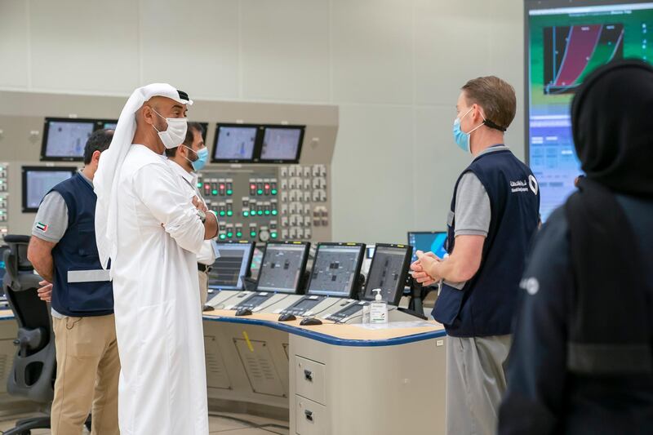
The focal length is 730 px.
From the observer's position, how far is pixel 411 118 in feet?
25.2

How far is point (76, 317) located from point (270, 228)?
11.4 ft

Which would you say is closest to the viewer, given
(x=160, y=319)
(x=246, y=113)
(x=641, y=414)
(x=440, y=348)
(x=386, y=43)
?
(x=641, y=414)

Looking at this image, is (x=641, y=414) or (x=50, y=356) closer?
(x=641, y=414)

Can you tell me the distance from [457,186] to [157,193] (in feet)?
3.52

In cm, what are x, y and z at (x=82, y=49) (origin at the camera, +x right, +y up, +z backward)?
(-213, 147, -639)

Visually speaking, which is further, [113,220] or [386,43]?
[386,43]

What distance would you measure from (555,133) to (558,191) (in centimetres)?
57

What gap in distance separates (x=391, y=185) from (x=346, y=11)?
1.82m

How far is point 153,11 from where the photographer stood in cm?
664

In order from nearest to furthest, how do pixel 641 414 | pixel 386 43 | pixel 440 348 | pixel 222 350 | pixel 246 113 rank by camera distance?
pixel 641 414
pixel 440 348
pixel 222 350
pixel 246 113
pixel 386 43

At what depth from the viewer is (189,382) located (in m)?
2.73

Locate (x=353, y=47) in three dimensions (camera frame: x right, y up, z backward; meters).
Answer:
(0.27, 1.73, -7.42)

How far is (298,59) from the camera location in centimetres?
720

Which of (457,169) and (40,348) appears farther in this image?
(457,169)

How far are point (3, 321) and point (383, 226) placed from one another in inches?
153

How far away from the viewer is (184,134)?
2918 millimetres

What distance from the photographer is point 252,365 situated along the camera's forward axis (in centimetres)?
497

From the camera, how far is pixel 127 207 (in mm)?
2709

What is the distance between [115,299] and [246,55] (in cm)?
468

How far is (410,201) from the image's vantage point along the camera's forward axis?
7691 millimetres

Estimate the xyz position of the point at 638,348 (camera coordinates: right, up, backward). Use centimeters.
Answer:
(48, -20, -111)

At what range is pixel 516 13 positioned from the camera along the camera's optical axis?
26.5 ft
